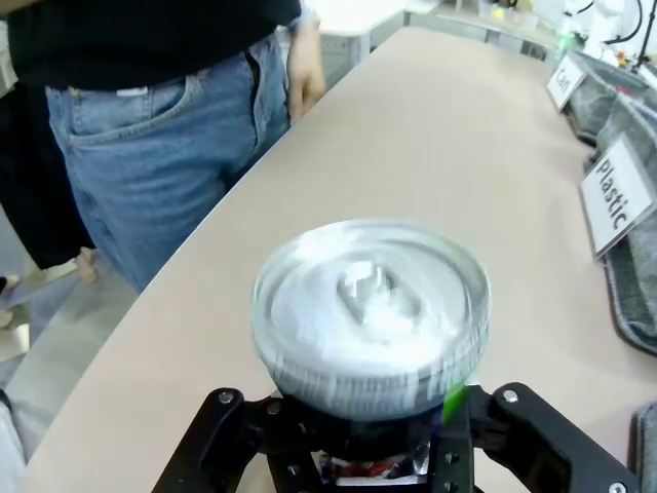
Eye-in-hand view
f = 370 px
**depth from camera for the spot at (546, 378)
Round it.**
The camera sees the spot at (546, 378) at a depth of 20 cm.

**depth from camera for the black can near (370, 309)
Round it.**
The camera sees the black can near (370, 309) at a depth of 9 cm.

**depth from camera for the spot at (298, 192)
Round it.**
The camera sees the spot at (298, 192) at a depth of 32 cm.

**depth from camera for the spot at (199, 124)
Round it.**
The camera sees the spot at (199, 124) at a depth of 35 cm.

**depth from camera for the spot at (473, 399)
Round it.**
The camera sees the spot at (473, 399) at a depth of 10 cm.

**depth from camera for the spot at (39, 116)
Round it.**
The camera sees the spot at (39, 116) at a depth of 83 cm.

